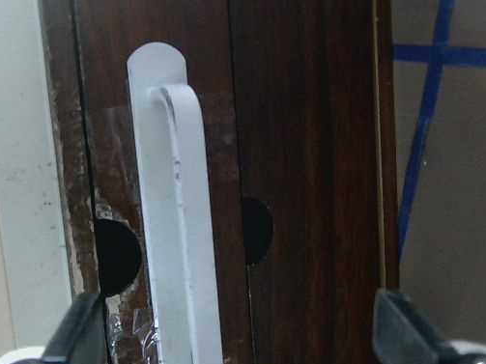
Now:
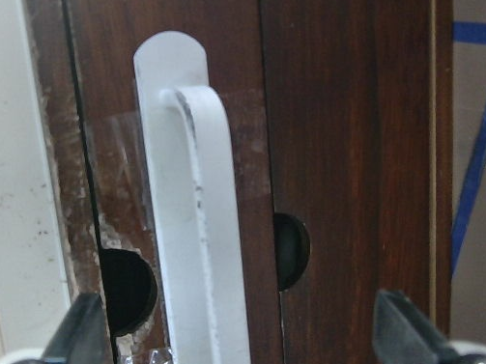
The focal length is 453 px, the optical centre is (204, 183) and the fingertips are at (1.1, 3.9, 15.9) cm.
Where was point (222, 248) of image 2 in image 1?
[197, 220]
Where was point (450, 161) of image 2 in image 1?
[394, 160]
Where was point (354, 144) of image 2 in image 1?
[310, 141]
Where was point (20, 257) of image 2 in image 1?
[28, 223]
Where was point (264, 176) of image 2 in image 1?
[233, 164]
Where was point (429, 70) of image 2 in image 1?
[373, 83]
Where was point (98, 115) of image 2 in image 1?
[96, 106]
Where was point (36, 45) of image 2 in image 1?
[49, 50]
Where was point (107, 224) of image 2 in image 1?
[101, 198]
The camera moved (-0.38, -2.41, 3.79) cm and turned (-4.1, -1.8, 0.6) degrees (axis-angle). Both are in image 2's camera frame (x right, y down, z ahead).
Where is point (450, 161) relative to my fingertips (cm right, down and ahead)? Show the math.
Same point in image 1: (394, 160)
Lens distortion: small
Without the rotation = (394, 160) rotated by (4.1, 1.8, -0.6) degrees = (412, 125)
Parallax in x = 412 − 450 = -38 px
Pixels from centre = 412 − 204 = 208 px
Depth = (focal length × move right − pixels from centre × move ahead) / parallax = (453 × (-0.38) − 208 × 3.79) / (-38) = (-172.14 − 788.32) / (-38) = -960.46 / (-38) = 25.3 cm
Right of the camera = (x − centre x) × depth / focal length = (450 − 204) × 25.3 / 453 = 13.7 cm
Down from the camera = (y − centre y) × depth / focal length = (161 − 183) × 25.3 / 453 = -1.2 cm
Offset = (right, down, depth) − fingertips = (13.7, -1.2, 25.3) − (1.1, 3.9, 15.9) = (12.6, -5.1, 9.4) cm
If I closed now, would that point be between the fingertips? no
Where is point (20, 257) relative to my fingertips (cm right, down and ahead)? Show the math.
Same point in image 1: (28, 223)
Lens distortion: small
Without the rotation = (28, 223) rotated by (4.1, 1.8, -0.6) degrees = (45, 192)
Parallax in y = 192 − 257 = -65 px
Pixels from centre = 192 − 183 = 9 px
Depth = (focal length × move down − pixels from centre × move ahead) / parallax = (453 × (-2.41) − 9 × 3.79) / (-65) = (-1091.73 − 34.11) / (-65) = -1125.84 / (-65) = 17.3 cm
Right of the camera = (x − centre x) × depth / focal length = (20 − 204) × 17.3 / 453 = -7.0 cm
Down from the camera = (y − centre y) × depth / focal length = (257 − 183) × 17.3 / 453 = 2.8 cm
Offset = (right, down, depth) − fingertips = (-7.0, 2.8, 17.3) − (1.1, 3.9, 15.9) = (-8.1, -1.1, 1.4) cm
If I closed now, would that point be between the fingertips? no
